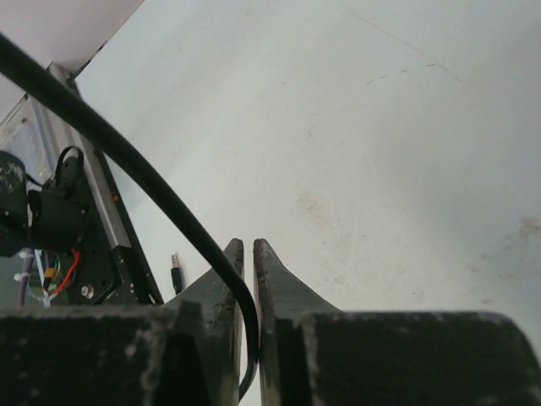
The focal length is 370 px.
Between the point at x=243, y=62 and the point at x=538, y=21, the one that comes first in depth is the point at x=538, y=21.
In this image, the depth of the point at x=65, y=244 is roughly 38 cm.
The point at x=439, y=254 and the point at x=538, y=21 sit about 18 cm from each other.
